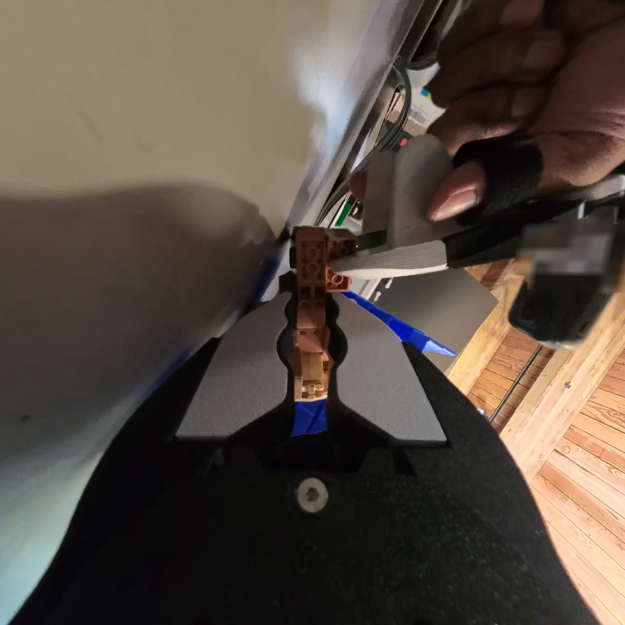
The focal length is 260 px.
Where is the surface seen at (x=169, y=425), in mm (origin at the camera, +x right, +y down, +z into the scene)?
(-36, 28, 65)

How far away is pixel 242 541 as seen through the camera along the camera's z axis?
44 millimetres

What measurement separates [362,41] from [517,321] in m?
0.194

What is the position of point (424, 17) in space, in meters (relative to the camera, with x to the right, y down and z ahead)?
(0.076, -0.202, 0.179)

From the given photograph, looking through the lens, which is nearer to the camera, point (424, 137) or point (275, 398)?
point (275, 398)

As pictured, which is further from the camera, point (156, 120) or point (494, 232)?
point (494, 232)

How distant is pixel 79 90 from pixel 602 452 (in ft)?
10.519

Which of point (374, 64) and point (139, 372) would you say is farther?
point (374, 64)

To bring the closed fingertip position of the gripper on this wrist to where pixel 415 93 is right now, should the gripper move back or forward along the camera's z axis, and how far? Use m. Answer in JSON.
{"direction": "forward", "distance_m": 0.201}

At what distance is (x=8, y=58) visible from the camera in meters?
0.018

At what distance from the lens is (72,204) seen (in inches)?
1.11

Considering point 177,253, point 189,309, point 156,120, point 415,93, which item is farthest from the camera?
point 415,93

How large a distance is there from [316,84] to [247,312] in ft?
0.375

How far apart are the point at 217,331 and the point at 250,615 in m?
0.093

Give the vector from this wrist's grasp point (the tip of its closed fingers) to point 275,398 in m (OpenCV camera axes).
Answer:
(-0.010, 0.032, -0.072)

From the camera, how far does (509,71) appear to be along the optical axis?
0.366ft

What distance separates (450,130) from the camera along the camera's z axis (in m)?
0.129

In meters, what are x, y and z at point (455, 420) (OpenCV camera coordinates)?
(0.037, 0.028, 0.069)

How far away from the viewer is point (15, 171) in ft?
0.072

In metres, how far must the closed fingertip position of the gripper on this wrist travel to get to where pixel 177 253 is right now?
0.096

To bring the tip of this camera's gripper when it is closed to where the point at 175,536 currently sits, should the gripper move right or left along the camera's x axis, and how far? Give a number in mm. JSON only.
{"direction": "left", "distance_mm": 23}

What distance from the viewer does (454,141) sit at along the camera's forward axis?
0.131 m

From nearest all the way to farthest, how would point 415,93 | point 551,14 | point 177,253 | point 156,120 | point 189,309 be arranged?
1. point 156,120
2. point 177,253
3. point 189,309
4. point 551,14
5. point 415,93

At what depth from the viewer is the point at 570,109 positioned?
4.06 inches

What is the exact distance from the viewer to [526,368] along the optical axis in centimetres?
287.5

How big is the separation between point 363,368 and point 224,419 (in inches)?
1.70

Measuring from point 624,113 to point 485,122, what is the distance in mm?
45
